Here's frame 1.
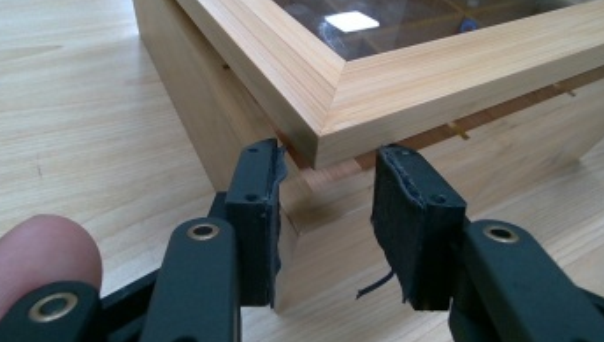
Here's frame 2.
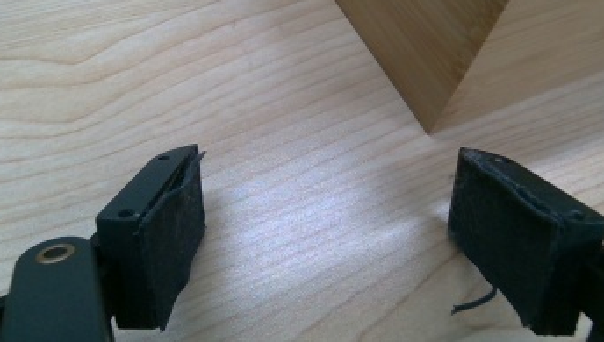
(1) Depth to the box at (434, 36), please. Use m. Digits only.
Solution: 0.100
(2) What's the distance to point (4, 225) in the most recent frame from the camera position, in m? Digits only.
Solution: 0.103
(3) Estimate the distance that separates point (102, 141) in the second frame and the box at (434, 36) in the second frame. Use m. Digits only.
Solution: 0.101
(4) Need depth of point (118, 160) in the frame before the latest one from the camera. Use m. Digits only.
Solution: 0.207
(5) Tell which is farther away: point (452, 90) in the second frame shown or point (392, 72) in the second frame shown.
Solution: point (392, 72) in the second frame shown
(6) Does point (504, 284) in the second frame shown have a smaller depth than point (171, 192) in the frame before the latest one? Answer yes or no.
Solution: Yes.
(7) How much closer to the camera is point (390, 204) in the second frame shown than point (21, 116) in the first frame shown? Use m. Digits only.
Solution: 0.108
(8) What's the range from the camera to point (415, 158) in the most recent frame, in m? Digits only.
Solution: 0.116
